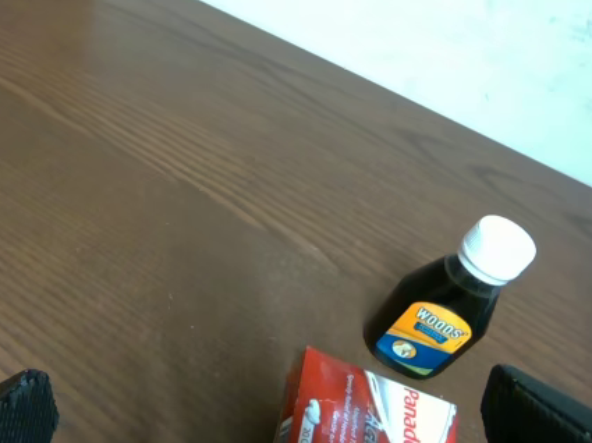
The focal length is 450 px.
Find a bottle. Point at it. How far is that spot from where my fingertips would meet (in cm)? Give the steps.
Where the fingertips would meet: at (254, 392), depth ≈ 9.5 cm
Bottle: at (429, 322), depth ≈ 24.7 cm
Ahead = object depth − fingertip depth = 24.7 − 9.5 = 15.2 cm
Right of the fingertips ≈ 9.4 cm
Down from the fingertips ≈ 1.6 cm
Total distance = √(ahead² + right² + down²) = √(15.2² + 9.4² + 1.6²) = 17.9 cm
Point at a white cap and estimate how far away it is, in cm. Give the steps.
Position in the image: (497, 251)
Edge pixels: (472, 274), (519, 227)
Size in the image = √((519 − 472)² + (274 − 227)²) = 66 px
Real size ≈ 3.4 cm
Depth = focal length × real size ÷ size in the image = 450 × 3.4 ÷ 66 = 23.2 cm
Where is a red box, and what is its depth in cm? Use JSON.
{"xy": [368, 428], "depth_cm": 21.4}
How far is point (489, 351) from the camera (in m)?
0.316
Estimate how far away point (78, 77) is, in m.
0.416
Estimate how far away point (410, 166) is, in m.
0.465
